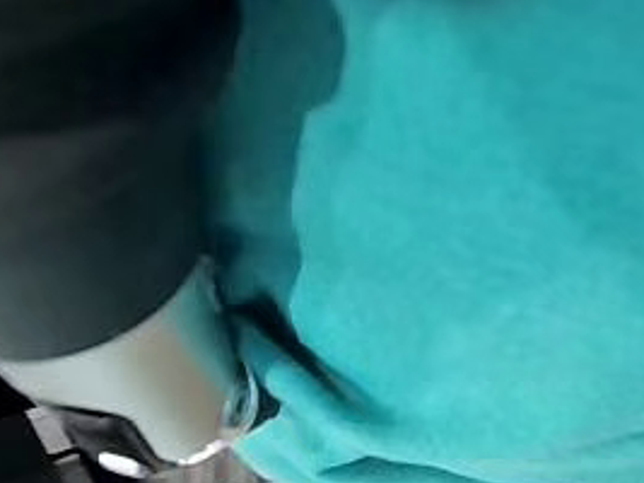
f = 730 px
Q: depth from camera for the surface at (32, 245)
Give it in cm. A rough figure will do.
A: 10 cm.
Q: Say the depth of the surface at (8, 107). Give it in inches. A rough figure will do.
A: 3 in.
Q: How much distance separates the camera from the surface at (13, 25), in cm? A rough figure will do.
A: 7 cm.
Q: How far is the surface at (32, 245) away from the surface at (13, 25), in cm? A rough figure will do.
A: 3 cm.
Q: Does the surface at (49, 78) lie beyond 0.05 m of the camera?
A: Yes.
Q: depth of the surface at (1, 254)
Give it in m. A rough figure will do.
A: 0.10 m.
